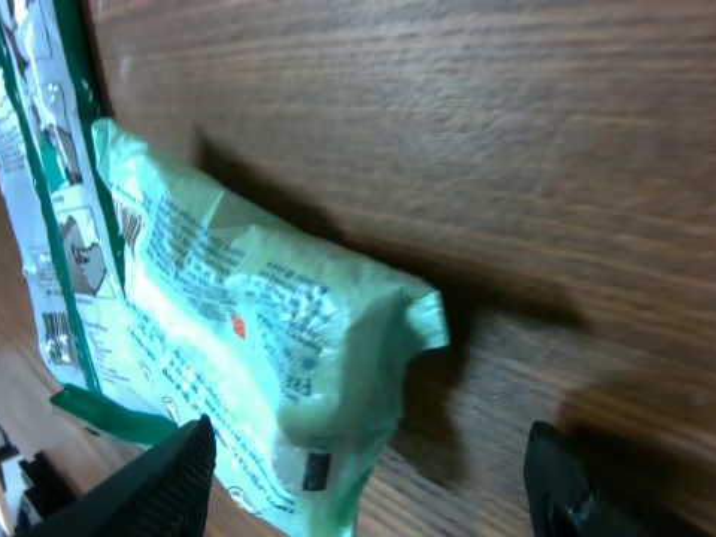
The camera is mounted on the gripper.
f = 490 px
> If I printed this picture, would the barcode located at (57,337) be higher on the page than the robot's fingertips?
Yes.
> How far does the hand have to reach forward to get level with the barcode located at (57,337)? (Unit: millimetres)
Still 149 mm.
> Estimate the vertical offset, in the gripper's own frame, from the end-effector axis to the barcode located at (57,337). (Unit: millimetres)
Go 73 mm down.
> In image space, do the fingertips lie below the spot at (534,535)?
No.
